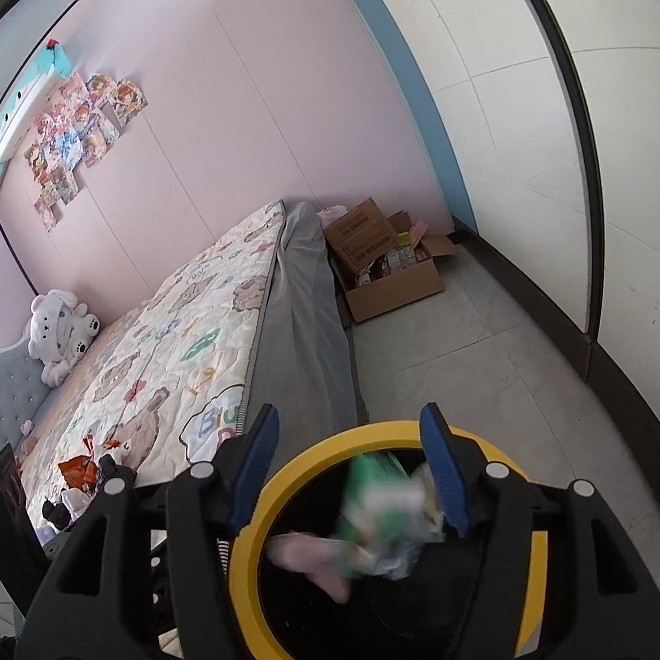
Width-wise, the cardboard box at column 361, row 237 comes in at 0.27 metres.
